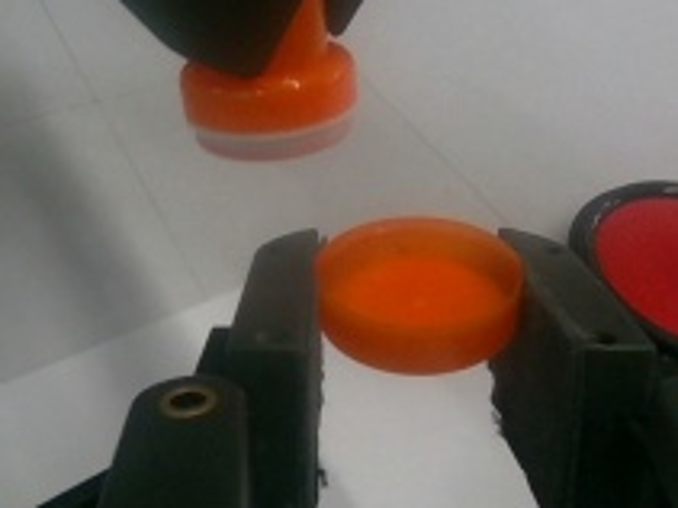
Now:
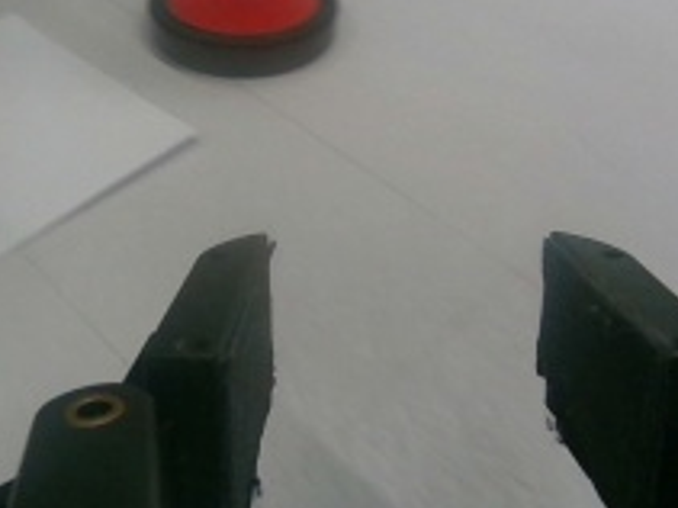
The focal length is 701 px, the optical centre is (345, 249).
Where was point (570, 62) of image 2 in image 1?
out of view
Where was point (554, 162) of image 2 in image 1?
out of view
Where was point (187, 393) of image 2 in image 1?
on the gripper
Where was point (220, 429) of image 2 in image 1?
on the gripper
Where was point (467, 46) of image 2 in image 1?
out of view
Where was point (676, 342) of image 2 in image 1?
on the gripper
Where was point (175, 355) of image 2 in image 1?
on the gripper
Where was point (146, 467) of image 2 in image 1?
on the gripper
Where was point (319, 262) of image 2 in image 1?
out of view
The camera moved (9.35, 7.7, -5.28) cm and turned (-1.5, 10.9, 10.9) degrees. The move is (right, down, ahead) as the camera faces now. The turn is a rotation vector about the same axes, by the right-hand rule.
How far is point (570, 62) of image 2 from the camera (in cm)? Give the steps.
Match in image 1: out of view, so can't triangulate
Depth ≈ 26.0 cm
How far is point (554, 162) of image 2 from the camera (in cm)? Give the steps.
Match in image 1: out of view, so can't triangulate
Depth ≈ 22.0 cm
